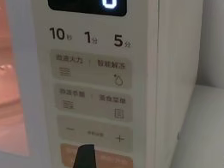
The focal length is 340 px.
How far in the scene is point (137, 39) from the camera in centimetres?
20.6

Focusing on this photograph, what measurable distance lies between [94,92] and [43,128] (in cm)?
6.0

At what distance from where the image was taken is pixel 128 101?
23.0 centimetres

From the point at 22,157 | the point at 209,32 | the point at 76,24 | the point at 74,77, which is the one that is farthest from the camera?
the point at 209,32

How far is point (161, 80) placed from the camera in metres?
0.240

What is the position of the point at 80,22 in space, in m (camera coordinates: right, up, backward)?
(-0.020, 0.040, -0.214)

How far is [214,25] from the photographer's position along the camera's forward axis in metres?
0.485

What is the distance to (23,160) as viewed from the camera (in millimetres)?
299

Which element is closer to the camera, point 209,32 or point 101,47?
point 101,47

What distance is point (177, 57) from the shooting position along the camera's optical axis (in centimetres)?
29.3

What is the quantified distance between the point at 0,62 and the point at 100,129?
0.301m

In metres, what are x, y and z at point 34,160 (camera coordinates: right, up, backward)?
(-0.062, -0.062, -0.293)

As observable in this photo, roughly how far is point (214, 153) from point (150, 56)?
0.234 metres

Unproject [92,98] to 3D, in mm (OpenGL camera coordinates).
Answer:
(-13, -9, -239)

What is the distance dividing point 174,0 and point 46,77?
4.15 inches

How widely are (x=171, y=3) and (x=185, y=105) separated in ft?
0.679

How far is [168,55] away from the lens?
0.256m

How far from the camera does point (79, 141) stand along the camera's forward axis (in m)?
0.263

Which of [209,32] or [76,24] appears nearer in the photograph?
[76,24]

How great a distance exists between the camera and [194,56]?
439 mm

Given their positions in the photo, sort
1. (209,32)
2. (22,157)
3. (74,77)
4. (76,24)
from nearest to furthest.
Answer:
1. (76,24)
2. (74,77)
3. (22,157)
4. (209,32)

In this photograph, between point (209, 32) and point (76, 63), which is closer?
point (76, 63)

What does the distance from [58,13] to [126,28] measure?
0.046 metres
